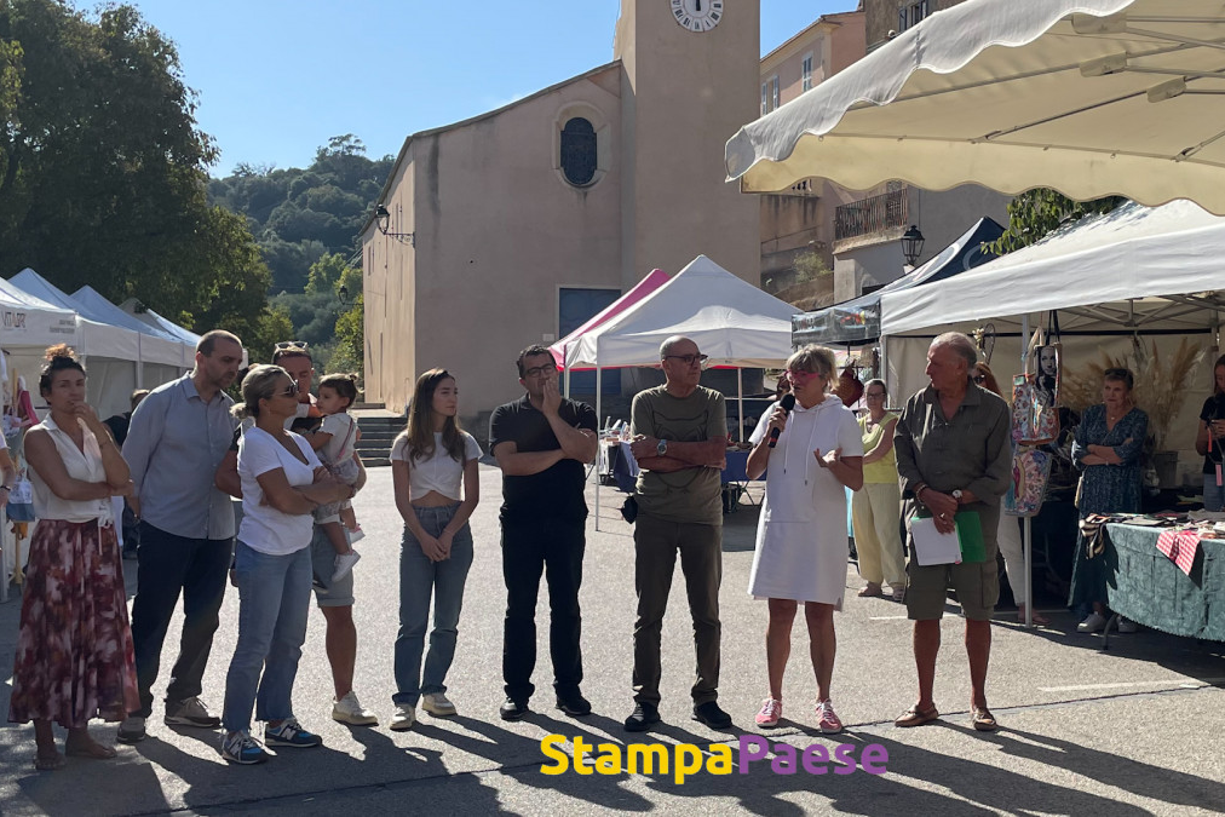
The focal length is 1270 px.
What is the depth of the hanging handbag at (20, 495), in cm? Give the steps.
Endpoints: (20, 475), (20, 521)
Actual size ≈ 29.6 cm
Size in the image = 521 - 475 = 46 px
Distance from the camera = focal length * actual size / size in the image = 1270 * 29.6 / 46 = 817.2 cm
